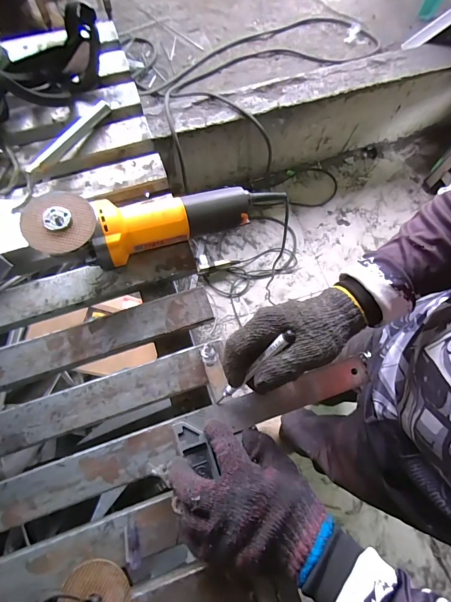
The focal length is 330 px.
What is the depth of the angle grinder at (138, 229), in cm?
43.7
